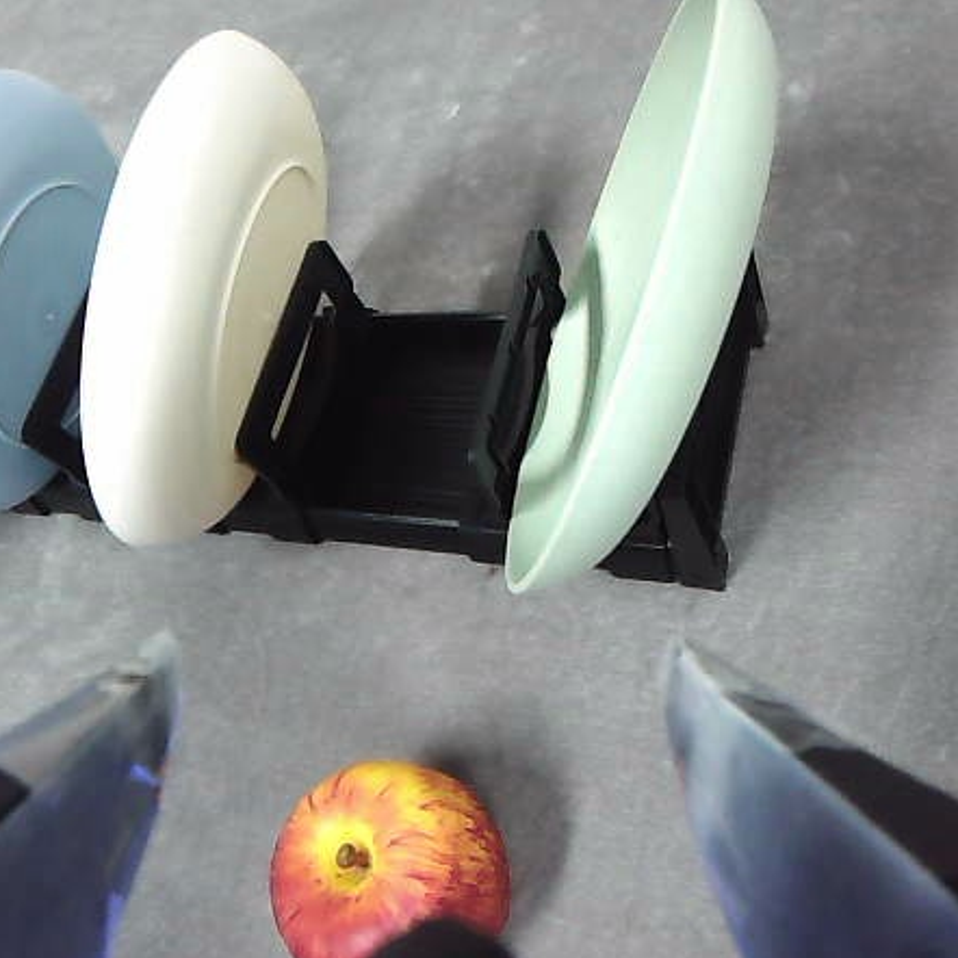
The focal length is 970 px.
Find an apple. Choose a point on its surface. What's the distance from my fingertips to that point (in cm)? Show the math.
Where the fingertips would meet: pixel (423, 668), depth: about 13.4 cm
Apple: pixel (391, 846), depth: about 29.1 cm
Ahead = object depth - fingertip depth = 29.1 - 13.4 = 15.7 cm
Right of the fingertips: about -1.0 cm
Down from the fingertips: about 8.3 cm
Straight-line distance = sqrt(ahead^2 + right^2 + down^2) = sqrt(15.7^2 + (-1.0)^2 + 8.3^2) = 17.8 cm
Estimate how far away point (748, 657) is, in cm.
34.0
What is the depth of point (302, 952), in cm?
29.4
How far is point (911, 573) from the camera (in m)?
0.33
